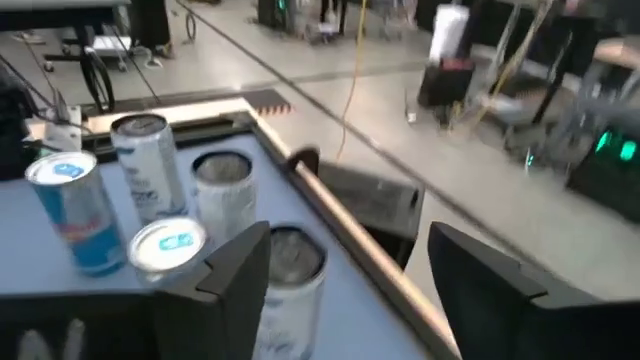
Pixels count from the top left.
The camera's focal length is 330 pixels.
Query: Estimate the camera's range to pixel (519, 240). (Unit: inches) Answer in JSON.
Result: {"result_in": 67.2}
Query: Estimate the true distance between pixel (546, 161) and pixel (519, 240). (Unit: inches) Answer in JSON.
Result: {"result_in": 44.0}
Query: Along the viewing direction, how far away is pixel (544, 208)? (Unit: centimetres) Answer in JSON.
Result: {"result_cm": 198.0}
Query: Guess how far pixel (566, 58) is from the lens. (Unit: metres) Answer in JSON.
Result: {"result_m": 2.559}
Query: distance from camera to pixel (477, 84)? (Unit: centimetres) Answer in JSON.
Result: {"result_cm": 338.6}
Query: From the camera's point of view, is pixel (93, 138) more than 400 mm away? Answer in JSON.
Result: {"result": true}
